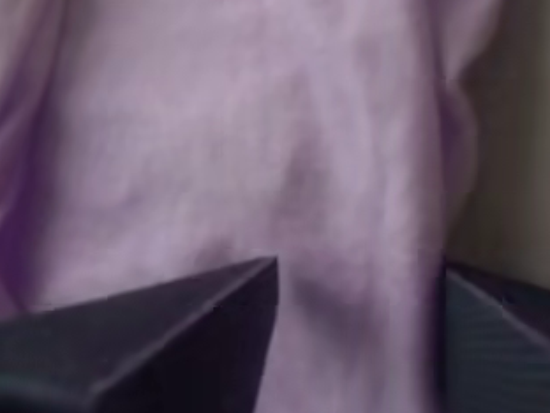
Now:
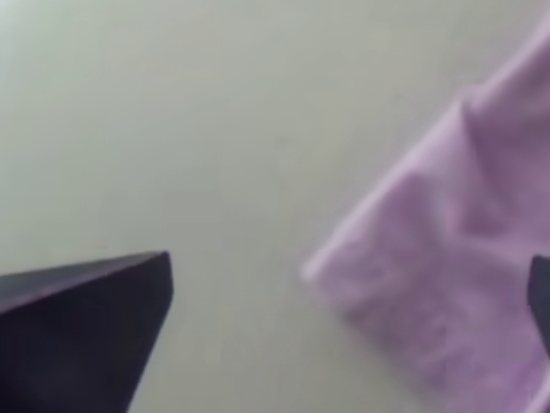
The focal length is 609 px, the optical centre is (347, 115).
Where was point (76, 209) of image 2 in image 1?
out of view
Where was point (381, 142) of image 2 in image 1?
out of view
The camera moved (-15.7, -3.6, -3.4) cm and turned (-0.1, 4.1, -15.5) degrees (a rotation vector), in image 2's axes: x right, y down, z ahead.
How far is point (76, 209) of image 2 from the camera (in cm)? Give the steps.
Same point in image 1: out of view, so can't triangulate
Depth by eye ≈ 26.0 cm
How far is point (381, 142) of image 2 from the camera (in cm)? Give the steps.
Same point in image 1: out of view, so can't triangulate
Depth by eye ≈ 22.0 cm
